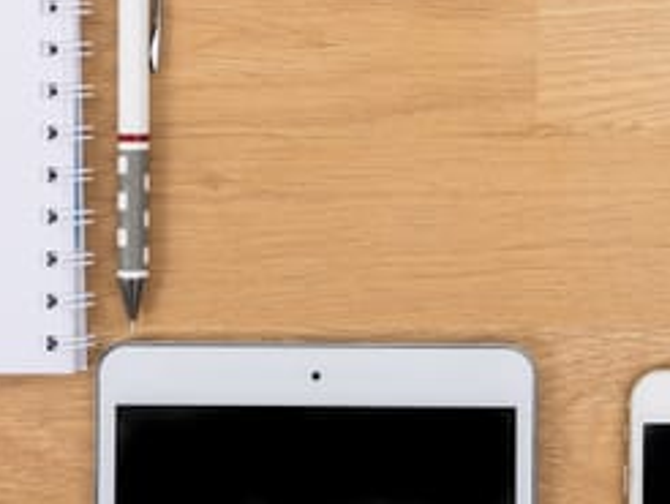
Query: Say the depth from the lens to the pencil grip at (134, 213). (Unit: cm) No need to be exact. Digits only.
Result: 62
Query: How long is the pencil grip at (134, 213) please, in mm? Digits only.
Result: 38
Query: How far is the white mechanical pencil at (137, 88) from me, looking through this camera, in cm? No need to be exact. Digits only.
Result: 62
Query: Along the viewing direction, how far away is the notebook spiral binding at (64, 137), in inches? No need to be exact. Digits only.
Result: 25
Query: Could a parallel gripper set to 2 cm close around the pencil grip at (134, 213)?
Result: Yes
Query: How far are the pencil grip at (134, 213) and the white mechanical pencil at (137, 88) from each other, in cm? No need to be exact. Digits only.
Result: 4
